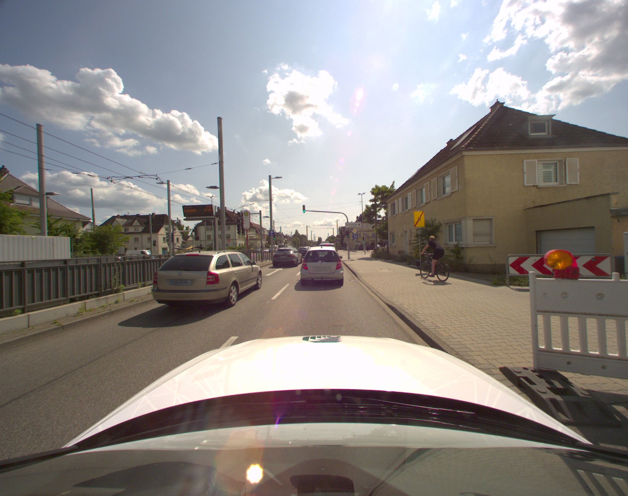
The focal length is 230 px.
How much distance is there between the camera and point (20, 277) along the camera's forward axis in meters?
4.33

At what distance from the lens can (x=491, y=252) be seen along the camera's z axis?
12069mm

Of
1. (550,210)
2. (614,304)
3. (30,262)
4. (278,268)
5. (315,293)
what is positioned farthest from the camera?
(278,268)

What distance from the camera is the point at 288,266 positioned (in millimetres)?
18602

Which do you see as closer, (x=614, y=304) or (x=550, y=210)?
(x=614, y=304)

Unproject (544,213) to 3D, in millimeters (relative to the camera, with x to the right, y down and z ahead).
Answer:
(10662, -1523, 11075)

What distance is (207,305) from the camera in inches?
205

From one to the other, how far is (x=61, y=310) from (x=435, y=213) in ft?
55.1

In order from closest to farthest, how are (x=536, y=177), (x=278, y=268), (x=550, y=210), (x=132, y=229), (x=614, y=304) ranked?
1. (x=614, y=304)
2. (x=550, y=210)
3. (x=536, y=177)
4. (x=278, y=268)
5. (x=132, y=229)

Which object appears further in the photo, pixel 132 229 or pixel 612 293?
pixel 132 229

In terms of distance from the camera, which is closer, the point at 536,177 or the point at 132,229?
the point at 536,177

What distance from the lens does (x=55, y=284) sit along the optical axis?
191 inches

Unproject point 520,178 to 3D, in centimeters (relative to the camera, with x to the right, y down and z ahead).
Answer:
(1037, -344, 1205)

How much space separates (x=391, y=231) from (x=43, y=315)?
2343 centimetres

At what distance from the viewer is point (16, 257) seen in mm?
4279

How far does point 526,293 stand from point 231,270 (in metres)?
5.85

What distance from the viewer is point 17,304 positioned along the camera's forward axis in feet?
13.8

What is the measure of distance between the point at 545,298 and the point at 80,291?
27.4ft

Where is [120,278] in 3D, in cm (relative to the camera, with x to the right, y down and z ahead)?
(-534, 84, 635)

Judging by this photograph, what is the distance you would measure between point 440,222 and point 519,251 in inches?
162

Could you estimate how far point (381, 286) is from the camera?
8.65 m

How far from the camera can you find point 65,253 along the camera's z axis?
5.10 meters

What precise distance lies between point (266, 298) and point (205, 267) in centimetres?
228
